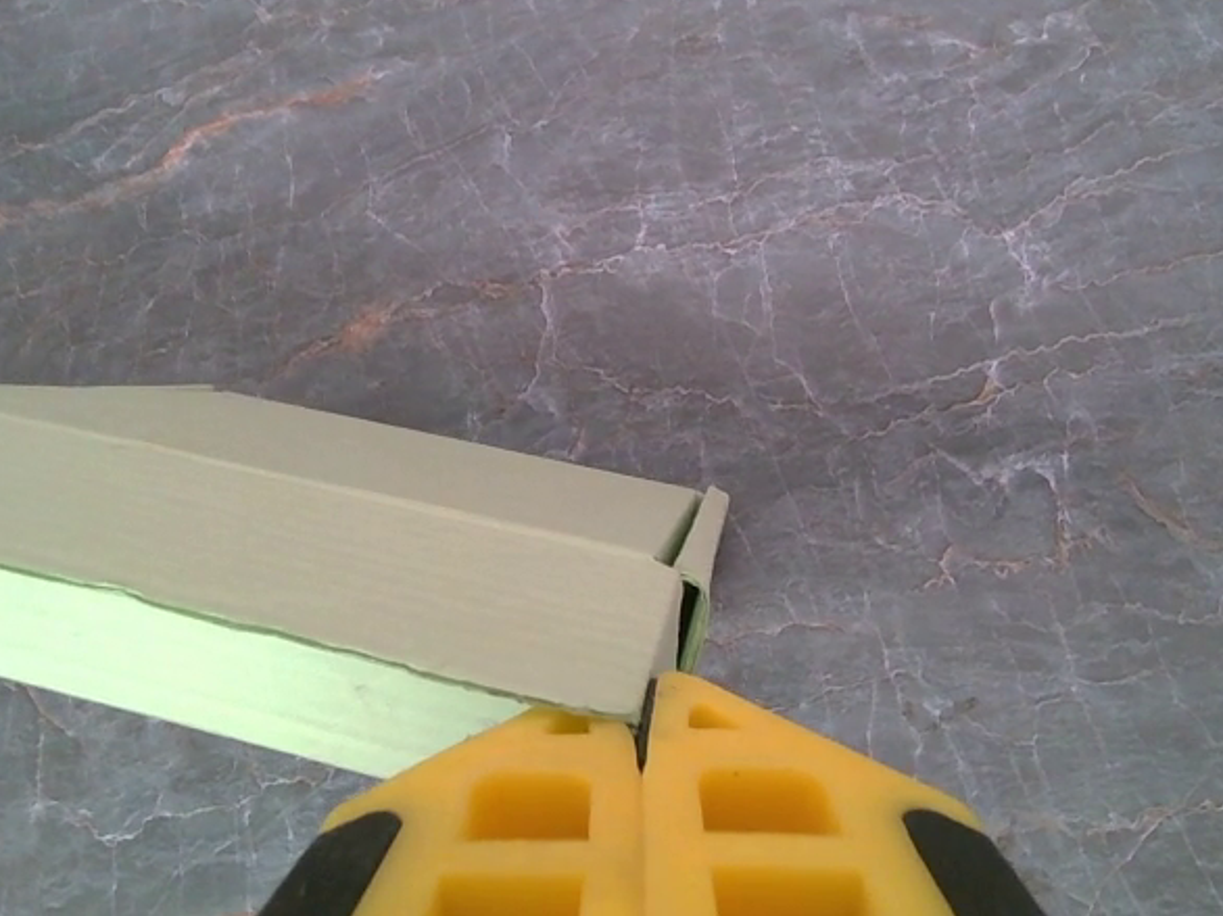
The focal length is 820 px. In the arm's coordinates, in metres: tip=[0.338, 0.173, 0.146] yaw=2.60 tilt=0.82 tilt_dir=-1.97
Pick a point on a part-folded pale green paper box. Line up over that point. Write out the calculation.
Part-folded pale green paper box: pixel (326, 587)
Going straight down, the gripper lands at: (723, 718)
Error right in the picture ≈ -0.039 m
Error up in the picture ≈ 0.015 m
Picture right, in the arm's axes = (cos(yaw), sin(yaw)) = (cos(2.60), sin(2.60)) = (-0.857, 0.516)
Picture up, in the arm's axes = (-sin(yaw), cos(yaw)) = (-0.516, -0.857)
Move = error right · picture right + error up · picture up = -0.039 · (-0.857, 0.516) + 0.015 · (-0.516, -0.857) = (0.026, -0.033) m
Goal = tip + move = (0.338, 0.173) + (0.026, -0.033) = (0.364, 0.140) m
Distance to move = √(0.026² + (-0.033)²) = 0.042 m
Lined up to begin with (within 0.02 m)? 0.042 ≥ 0.02, so no
